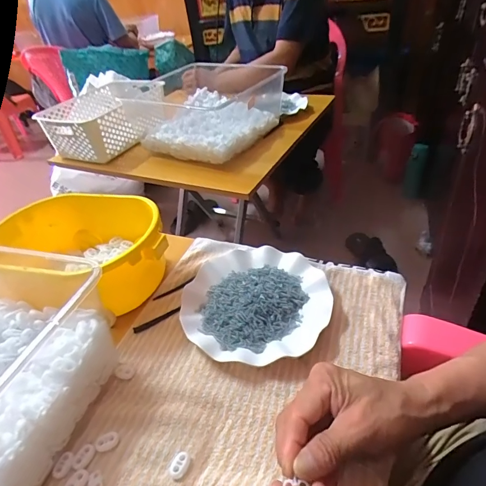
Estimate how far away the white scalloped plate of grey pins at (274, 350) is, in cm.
45.1
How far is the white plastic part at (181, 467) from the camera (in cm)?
32.4
